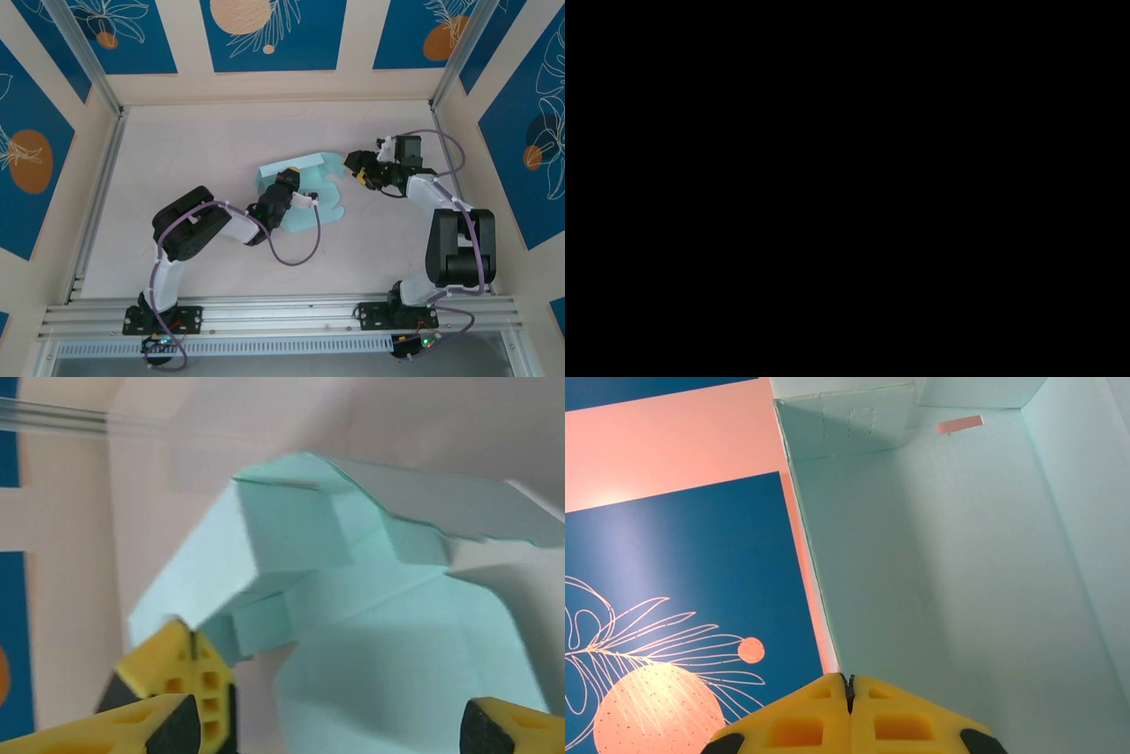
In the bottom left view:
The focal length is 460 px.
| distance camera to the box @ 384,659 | 9.9 inches |
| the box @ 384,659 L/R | right |
